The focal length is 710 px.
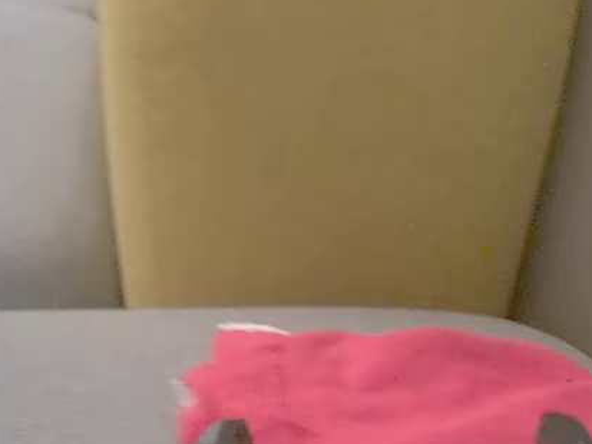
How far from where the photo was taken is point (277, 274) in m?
0.51

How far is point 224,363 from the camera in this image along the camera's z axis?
0.615ft

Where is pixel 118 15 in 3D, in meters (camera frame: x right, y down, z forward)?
(-0.106, -0.122, 0.485)

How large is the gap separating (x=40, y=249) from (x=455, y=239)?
311mm

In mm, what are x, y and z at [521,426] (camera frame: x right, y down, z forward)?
(59, 53, 175)

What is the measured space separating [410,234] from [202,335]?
0.20m

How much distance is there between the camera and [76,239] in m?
0.60

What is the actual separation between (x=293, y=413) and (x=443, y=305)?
0.40m

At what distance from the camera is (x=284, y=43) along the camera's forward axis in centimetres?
45.6

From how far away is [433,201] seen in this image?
0.51 meters

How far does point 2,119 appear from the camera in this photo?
2.515 feet

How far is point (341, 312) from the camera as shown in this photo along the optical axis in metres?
0.44

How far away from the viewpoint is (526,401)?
0.620 feet

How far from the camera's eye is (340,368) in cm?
18.8

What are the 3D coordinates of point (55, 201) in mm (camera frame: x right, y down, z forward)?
(-198, -14, 633)

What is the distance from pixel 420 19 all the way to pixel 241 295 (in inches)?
8.50
